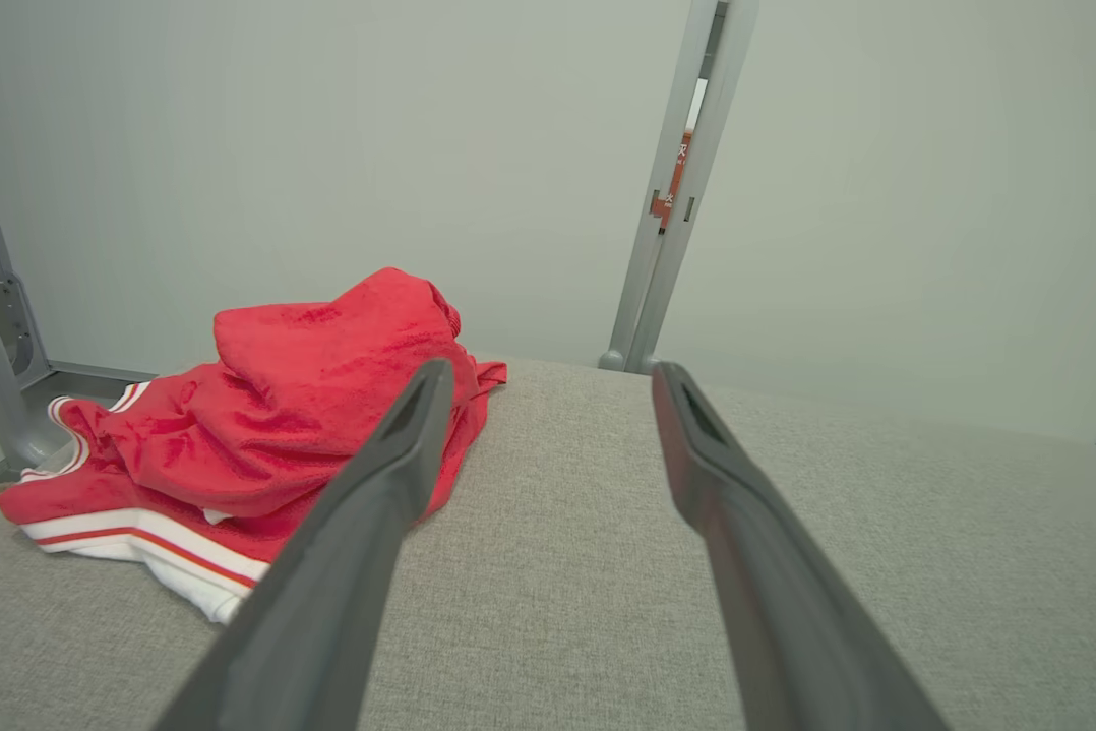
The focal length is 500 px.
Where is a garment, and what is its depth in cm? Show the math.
Location: (212, 453)
Opposite edges: (62, 551), (458, 343)
Size in pixels = √((458 − 62)² + (551 − 343)²) = 447 px
True size ≈ 22.6 cm
Depth = focal length × true size ÷ size in pixels = 500 × 22.6 ÷ 447 = 25.3 cm
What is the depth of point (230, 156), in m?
0.671
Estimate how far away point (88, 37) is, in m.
0.600
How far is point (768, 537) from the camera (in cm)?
6.7
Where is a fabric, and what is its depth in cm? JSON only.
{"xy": [999, 535], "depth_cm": 34.3}
